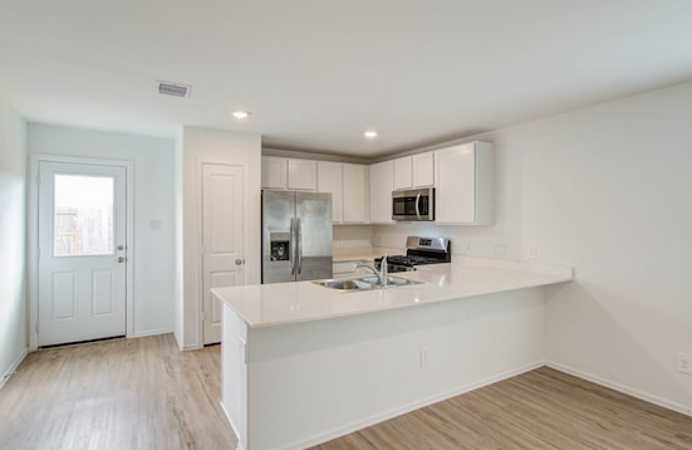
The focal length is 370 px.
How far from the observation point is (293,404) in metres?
2.22

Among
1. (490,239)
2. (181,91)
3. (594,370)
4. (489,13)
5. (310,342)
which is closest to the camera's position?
(489,13)

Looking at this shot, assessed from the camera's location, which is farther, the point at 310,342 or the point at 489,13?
the point at 310,342

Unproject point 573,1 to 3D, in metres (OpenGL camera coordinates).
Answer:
(1.02, 1.00, -1.69)

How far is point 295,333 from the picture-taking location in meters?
2.23

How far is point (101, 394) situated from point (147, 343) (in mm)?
1221

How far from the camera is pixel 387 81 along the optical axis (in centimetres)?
262

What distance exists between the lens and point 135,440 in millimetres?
2287

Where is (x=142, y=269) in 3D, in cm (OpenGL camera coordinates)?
(-246, -54, -434)

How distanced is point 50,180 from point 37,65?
204 cm

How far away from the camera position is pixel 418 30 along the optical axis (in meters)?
1.92

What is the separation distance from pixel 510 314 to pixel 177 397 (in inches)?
114

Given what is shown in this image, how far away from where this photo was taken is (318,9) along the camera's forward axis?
1.70 meters

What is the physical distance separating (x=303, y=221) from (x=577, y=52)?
300cm

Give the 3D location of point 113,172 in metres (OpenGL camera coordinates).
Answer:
(-2.71, 0.61, -4.15)

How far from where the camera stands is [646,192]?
295cm

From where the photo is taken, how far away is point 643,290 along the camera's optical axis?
2979 mm

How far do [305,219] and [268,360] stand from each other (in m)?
2.39

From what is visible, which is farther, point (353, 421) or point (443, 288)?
point (443, 288)

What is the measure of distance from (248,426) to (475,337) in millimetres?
1936

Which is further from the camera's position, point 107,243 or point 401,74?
point 107,243

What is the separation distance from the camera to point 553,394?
305 centimetres

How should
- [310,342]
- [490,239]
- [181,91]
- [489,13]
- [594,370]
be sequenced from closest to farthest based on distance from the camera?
[489,13] → [310,342] → [181,91] → [594,370] → [490,239]
